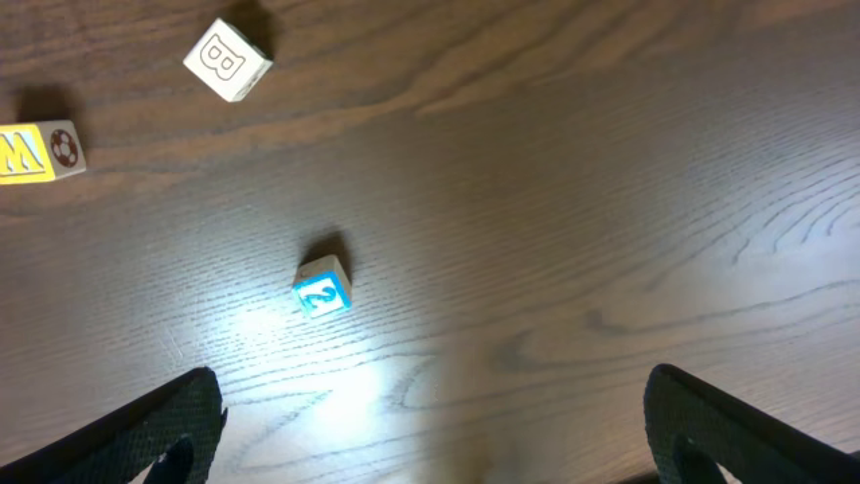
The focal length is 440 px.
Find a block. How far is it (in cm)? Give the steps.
Location: (229, 62)
Edge pixels: (208, 84), (247, 39)
Size in pixels = sqrt((247 - 208)^2 + (84 - 39)^2) = 60 px
Real size: about 3.1 cm
Distance from the camera = focal length * real size / size in pixels = 440 * 3.1 / 60 = 22.7 cm
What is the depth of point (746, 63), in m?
0.30
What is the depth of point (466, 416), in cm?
36.4
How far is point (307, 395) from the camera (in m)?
0.33
